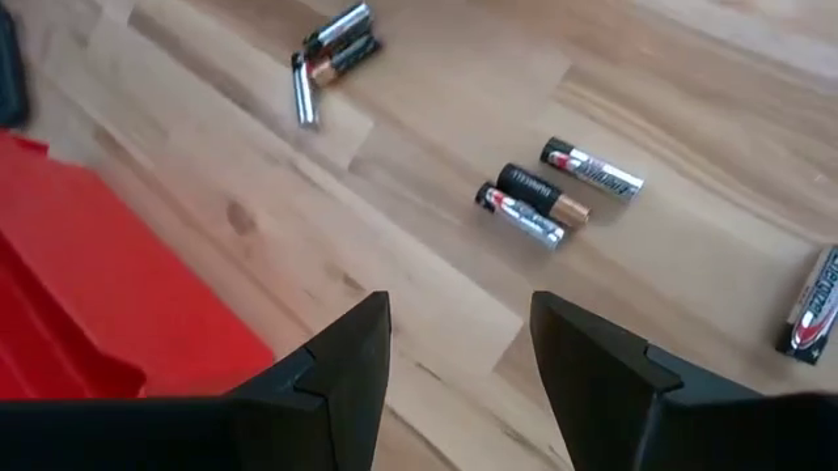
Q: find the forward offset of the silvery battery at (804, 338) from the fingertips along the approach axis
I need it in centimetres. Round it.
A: 5
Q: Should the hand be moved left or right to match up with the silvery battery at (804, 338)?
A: right
